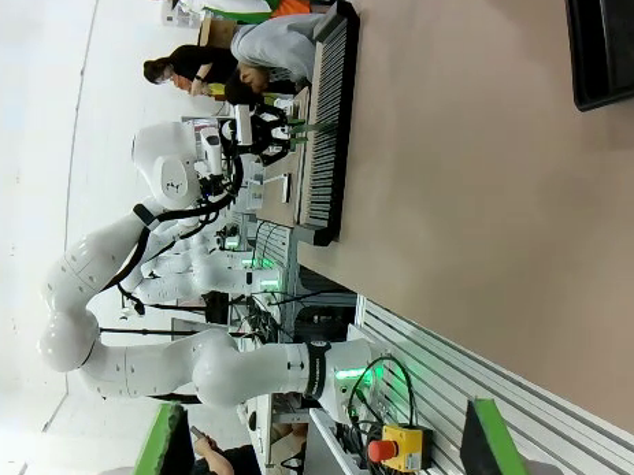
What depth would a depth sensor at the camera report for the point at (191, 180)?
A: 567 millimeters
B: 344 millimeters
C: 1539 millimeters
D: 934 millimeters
D
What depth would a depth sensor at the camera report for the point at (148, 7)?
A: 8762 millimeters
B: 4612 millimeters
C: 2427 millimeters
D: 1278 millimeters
B
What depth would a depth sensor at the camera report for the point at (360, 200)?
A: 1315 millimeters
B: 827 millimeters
B
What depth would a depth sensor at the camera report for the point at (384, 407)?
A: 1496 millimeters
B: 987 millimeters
B
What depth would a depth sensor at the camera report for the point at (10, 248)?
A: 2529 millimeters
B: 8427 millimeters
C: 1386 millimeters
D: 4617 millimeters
D
